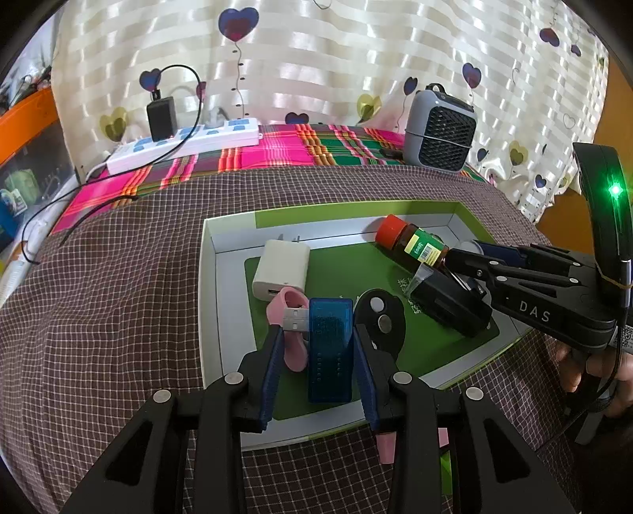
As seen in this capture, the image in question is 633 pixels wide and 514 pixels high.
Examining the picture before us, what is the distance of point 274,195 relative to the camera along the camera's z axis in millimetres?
240

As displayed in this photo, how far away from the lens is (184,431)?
0.059m

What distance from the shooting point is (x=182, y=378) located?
0.118 metres

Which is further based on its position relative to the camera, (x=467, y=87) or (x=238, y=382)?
(x=467, y=87)

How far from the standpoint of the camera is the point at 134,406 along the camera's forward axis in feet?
0.326

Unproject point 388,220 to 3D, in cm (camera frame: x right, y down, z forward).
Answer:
(5.9, -3.9, 18.8)

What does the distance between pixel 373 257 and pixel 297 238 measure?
0.063 m

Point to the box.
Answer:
(210, 300)

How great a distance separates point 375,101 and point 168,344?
503 mm

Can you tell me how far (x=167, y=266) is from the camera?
167 mm

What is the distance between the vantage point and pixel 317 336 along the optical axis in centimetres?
11.3

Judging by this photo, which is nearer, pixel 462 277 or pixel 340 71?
pixel 462 277

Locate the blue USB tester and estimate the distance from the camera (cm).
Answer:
(330,352), 11.0 cm

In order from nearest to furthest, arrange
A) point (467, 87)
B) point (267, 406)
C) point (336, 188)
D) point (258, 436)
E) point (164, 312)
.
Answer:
point (267, 406)
point (258, 436)
point (164, 312)
point (336, 188)
point (467, 87)

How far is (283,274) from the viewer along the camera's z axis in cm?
14.9

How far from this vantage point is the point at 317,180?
0.873 ft

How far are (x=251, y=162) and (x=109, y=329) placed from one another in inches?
9.90

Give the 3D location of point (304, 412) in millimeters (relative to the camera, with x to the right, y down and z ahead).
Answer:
(-6, 78, 115)

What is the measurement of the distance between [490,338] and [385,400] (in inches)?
5.80
